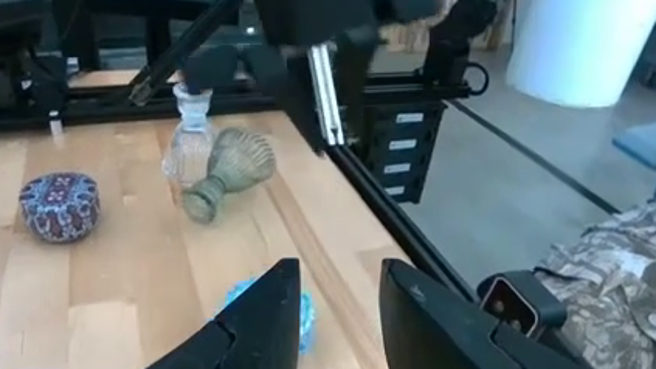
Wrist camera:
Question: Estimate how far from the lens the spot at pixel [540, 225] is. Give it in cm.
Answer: Roughly 219.7 cm.

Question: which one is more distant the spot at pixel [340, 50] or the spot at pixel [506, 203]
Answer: The spot at pixel [506, 203].

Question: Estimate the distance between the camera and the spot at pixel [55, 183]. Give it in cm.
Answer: Roughly 42.0 cm.

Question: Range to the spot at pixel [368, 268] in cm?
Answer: Roughly 44.6 cm.

